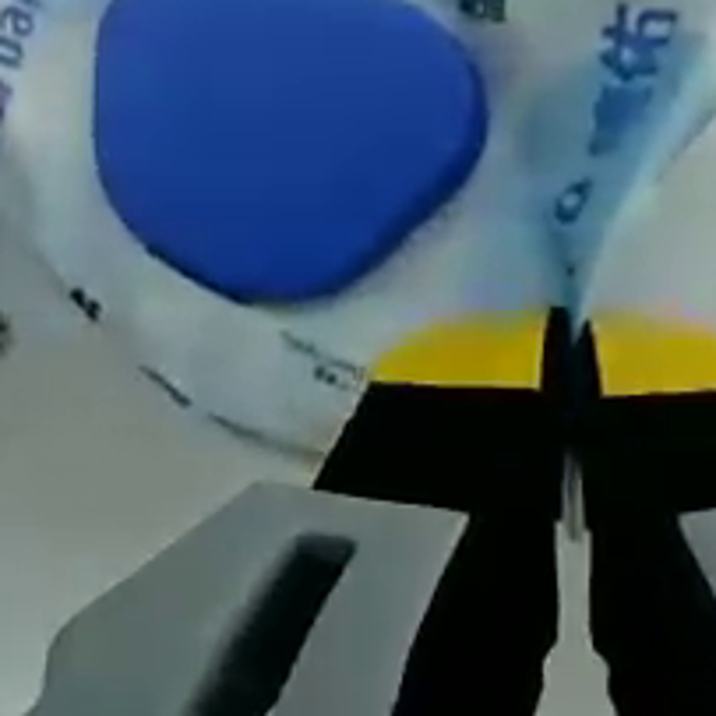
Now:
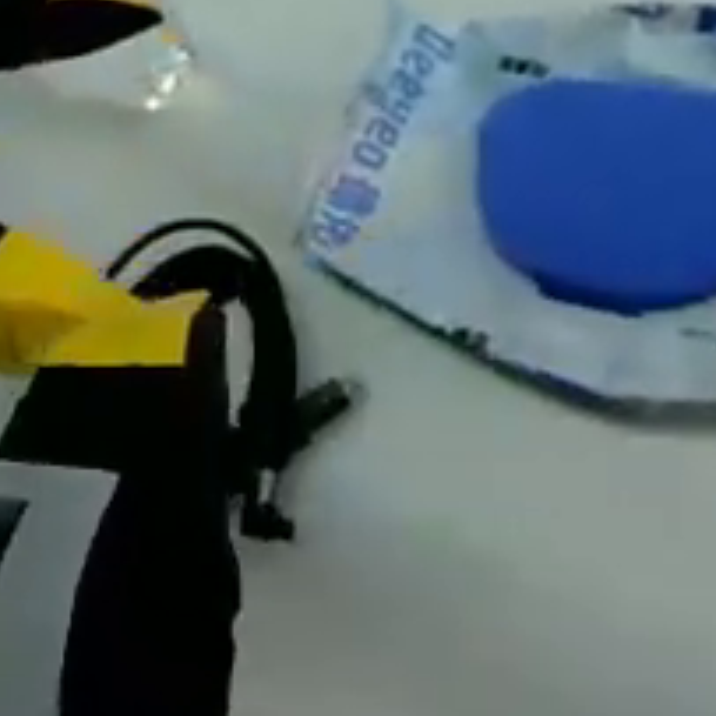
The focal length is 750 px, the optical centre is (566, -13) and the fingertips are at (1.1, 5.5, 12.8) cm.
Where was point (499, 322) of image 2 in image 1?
[107, 288]
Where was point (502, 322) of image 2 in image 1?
[110, 288]
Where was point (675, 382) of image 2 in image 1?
[263, 408]
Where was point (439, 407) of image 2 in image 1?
[62, 367]
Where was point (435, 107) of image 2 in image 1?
out of view
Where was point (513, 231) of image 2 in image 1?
[118, 166]
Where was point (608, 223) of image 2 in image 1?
[218, 170]
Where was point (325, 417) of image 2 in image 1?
out of view
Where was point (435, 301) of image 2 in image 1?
[57, 247]
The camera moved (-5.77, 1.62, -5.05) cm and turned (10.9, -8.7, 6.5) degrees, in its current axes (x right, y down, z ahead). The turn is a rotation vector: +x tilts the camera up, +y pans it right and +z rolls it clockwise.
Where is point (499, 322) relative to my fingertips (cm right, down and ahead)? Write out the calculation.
Same point in image 1: (107, 288)
Lens distortion: too large to triangulate
Depth: about 19.0 cm
Right of the camera: about -1.8 cm
Down from the camera: about 9.2 cm
From the fingertips = (right, down, depth) - fingertips = (-1.8, 9.2, 19.0) - (1.1, 5.5, 12.8) = (-2.9, 3.7, 6.2) cm
Would the fingertips close on that exact spot? no
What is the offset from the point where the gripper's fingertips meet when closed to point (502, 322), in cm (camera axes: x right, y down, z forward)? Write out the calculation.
Same point in image 1: (110, 288)
Lens distortion: too large to triangulate
Depth: about 18.9 cm
Right of the camera: about -1.7 cm
Down from the camera: about 9.1 cm
From the fingertips = (right, down, depth) - fingertips = (-1.7, 9.1, 18.9) - (1.1, 5.5, 12.8) = (-2.8, 3.6, 6.1) cm
Would the fingertips close on that exact spot? no
